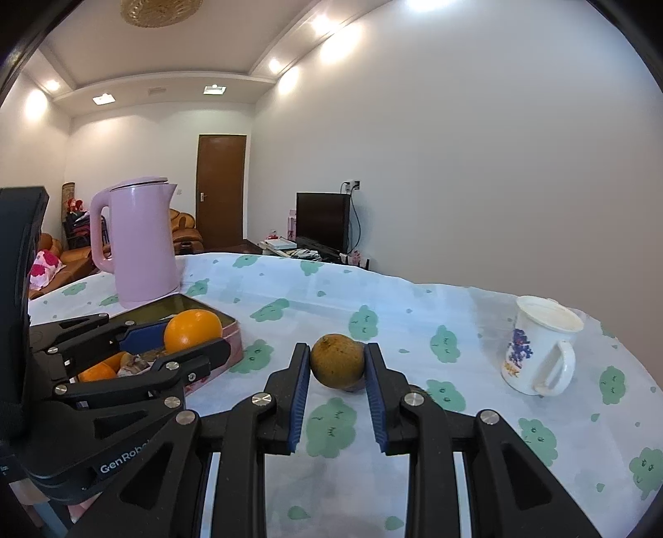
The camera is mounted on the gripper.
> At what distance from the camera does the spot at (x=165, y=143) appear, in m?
3.02
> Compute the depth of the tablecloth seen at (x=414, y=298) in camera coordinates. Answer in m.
0.37
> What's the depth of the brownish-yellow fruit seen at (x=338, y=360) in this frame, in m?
0.11
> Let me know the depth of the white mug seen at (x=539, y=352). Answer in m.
0.20
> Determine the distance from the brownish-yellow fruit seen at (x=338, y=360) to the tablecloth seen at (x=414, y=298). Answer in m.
0.29
